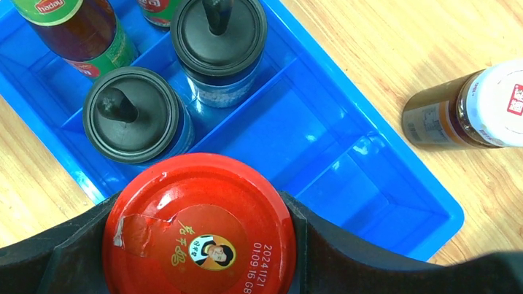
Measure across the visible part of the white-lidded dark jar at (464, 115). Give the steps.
True span: about 5.6 cm
Endpoints: (463, 76), (465, 148)
Span in pixels = sqrt((465 - 463)^2 + (148 - 76)^2) = 72 px
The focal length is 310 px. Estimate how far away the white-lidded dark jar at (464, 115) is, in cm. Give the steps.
Distance = focal length * true span / span in pixels = 310 * 5.6 / 72 = 24.1 cm
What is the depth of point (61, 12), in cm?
17.3
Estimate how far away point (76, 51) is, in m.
0.210
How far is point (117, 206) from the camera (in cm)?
10.2
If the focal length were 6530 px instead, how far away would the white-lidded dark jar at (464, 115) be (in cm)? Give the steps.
Distance = focal length * true span / span in pixels = 6530 * 5.6 / 72 = 507.9 cm
